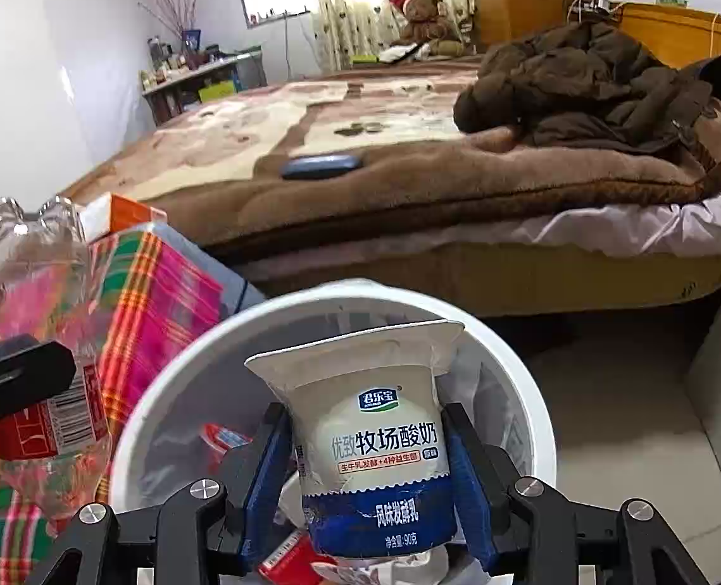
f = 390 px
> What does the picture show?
A gripper holds a blue and white yogurt cup over a white trash bin in a bedroom, with a bed behind it and a plaid cloth to the left.
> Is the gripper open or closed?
Closed around a cup
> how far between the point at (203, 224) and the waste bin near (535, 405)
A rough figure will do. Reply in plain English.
Approximately 52 centimetres.
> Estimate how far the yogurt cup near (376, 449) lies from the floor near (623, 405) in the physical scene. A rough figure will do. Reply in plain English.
Approximately 80 centimetres.
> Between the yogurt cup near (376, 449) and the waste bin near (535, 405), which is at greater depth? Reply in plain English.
That's the waste bin.
